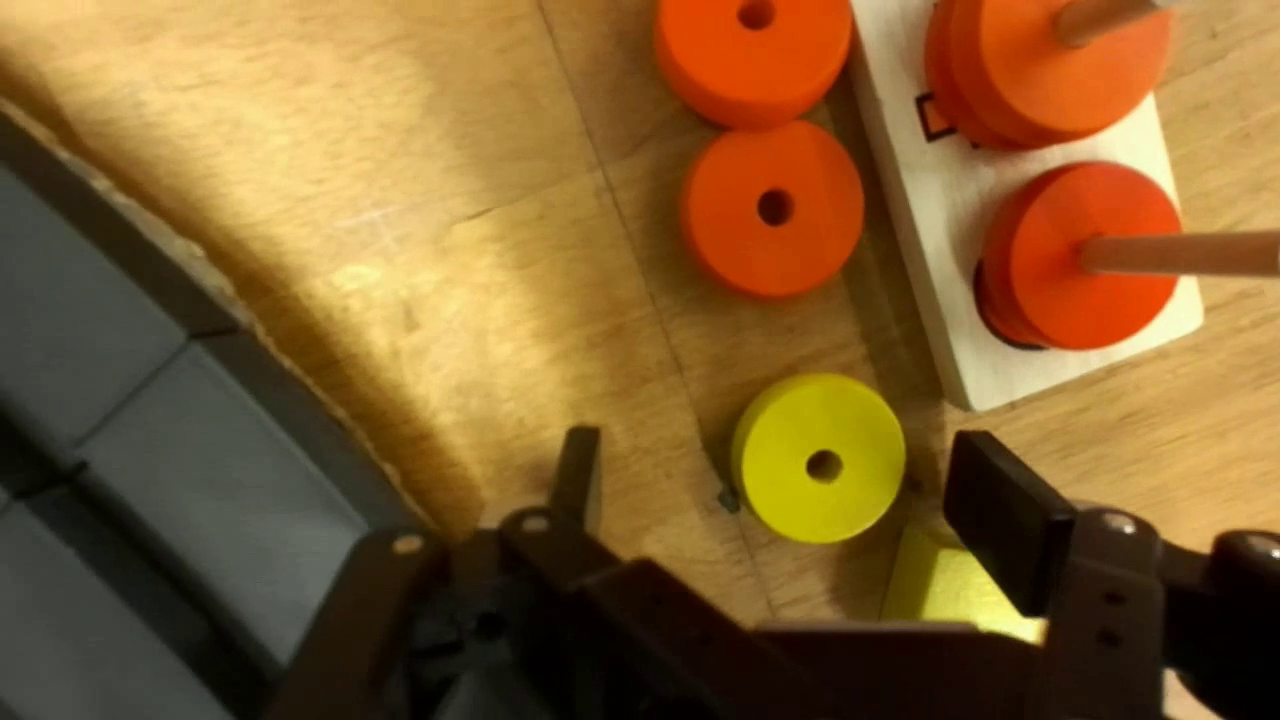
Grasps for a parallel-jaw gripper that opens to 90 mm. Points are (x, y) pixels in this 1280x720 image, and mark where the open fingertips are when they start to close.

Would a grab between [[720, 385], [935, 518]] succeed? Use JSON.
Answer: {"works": false, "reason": "blocked"}

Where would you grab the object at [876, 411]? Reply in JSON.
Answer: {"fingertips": [[720, 546], [895, 347]]}

